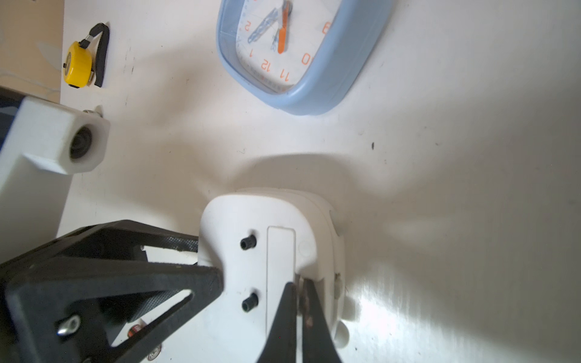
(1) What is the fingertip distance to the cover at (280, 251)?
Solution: 19 millimetres
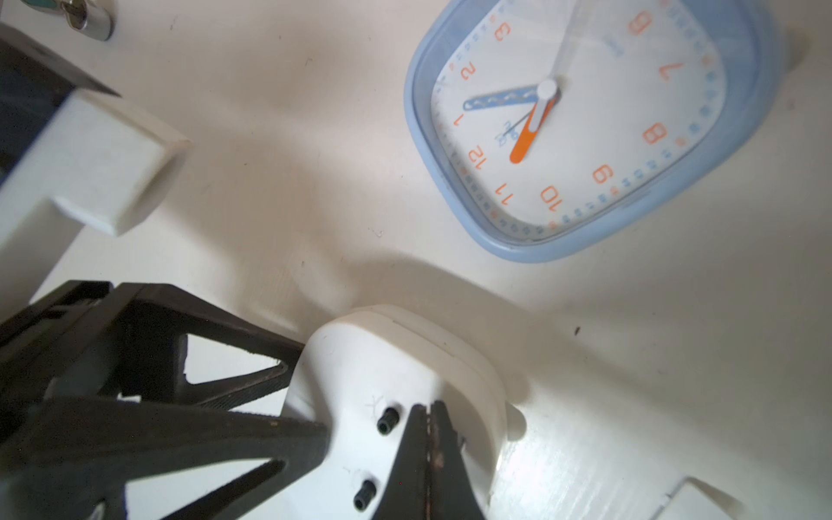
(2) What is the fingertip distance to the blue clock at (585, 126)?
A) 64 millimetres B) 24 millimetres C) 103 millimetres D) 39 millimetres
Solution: C
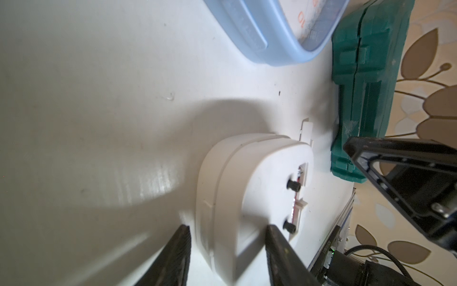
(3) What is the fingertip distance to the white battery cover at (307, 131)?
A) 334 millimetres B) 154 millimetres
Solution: B
